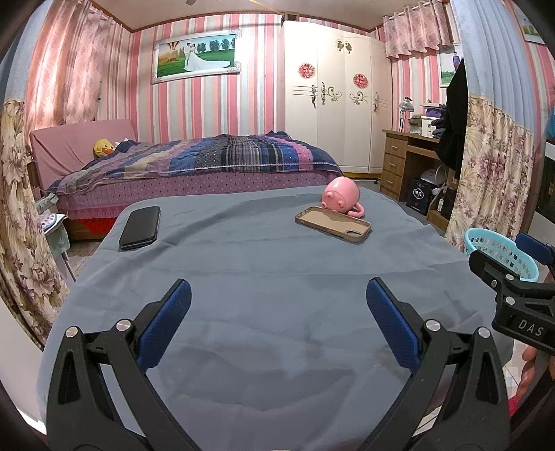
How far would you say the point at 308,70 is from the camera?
2.14 meters

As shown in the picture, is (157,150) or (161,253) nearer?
(161,253)

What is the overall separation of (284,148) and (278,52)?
2288 mm

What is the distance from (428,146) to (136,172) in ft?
7.80

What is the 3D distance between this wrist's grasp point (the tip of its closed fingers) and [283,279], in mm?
160

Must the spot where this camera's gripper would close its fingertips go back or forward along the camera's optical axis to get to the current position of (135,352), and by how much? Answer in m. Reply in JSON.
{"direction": "back", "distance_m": 0.079}

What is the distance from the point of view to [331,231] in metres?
0.39

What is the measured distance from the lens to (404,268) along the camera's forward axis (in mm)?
289

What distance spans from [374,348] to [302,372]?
3.13 inches

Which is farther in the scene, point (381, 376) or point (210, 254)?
point (210, 254)

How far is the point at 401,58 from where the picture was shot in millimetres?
1954

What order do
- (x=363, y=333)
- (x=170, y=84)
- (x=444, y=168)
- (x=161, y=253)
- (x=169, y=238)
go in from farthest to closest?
(x=170, y=84), (x=444, y=168), (x=169, y=238), (x=161, y=253), (x=363, y=333)

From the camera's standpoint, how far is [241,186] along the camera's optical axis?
1204 mm

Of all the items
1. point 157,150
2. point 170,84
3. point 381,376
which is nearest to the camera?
point 381,376

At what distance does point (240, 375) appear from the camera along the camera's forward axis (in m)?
0.16

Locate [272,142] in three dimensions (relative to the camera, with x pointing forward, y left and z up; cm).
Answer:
(156.7, 3.7, 60.2)

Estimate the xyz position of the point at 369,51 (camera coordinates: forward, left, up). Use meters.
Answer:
(2.074, -1.278, 2.353)

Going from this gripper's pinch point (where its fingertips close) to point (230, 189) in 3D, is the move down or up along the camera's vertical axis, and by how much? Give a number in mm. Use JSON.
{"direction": "up", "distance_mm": 213}

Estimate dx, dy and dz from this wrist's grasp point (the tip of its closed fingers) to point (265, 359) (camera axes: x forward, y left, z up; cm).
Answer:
(4.5, 1.1, -9.9)

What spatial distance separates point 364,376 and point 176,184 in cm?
123.7

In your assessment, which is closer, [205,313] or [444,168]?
[205,313]

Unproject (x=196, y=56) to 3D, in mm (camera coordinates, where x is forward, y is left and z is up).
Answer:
(2256, 1173, 2369)

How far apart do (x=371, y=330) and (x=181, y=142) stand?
8.609ft

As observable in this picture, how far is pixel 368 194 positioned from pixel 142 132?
332.1 cm

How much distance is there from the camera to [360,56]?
210.8 cm

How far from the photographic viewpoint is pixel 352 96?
2.35 meters

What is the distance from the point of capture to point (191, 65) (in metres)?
2.31
